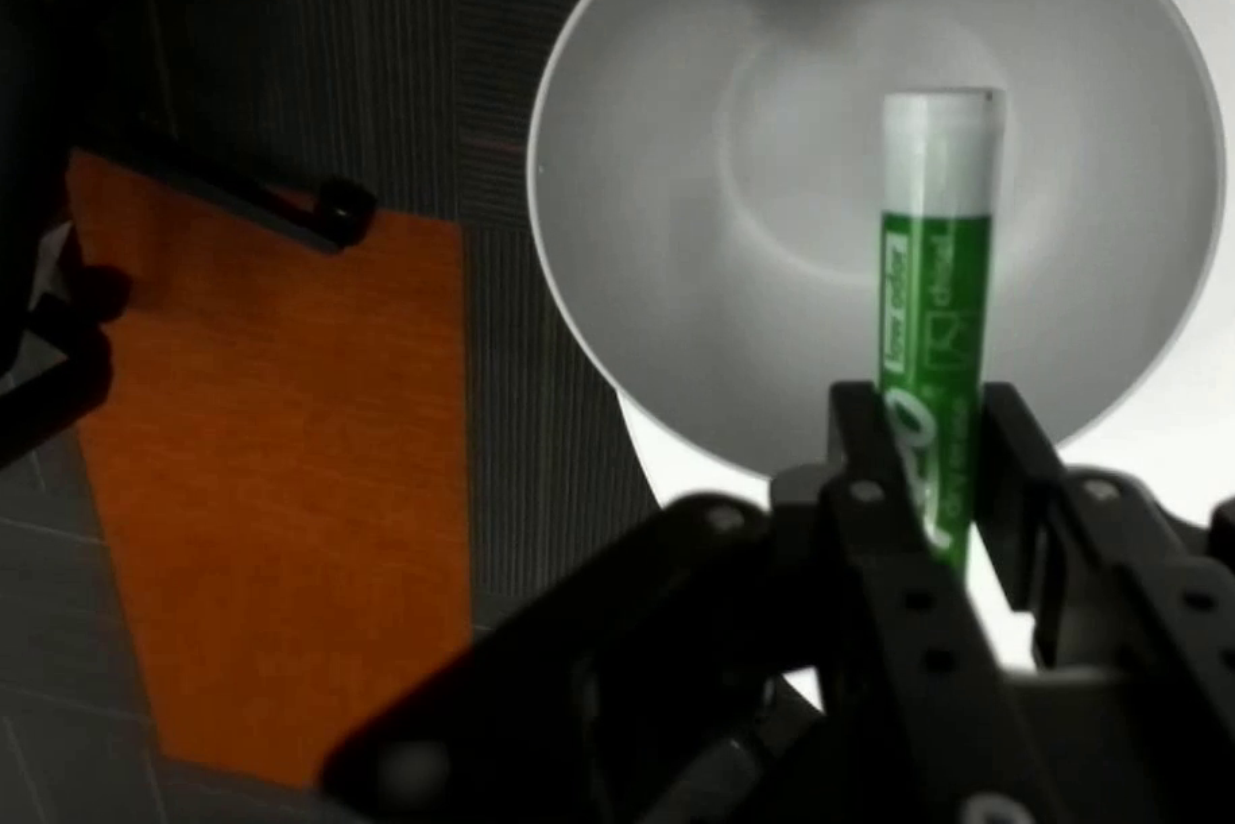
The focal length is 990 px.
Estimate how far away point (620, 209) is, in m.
0.31
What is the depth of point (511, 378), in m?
1.27
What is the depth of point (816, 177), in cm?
32.4
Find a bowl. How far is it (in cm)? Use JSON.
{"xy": [639, 217], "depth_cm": 31.5}
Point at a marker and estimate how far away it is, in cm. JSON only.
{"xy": [935, 298], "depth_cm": 15.8}
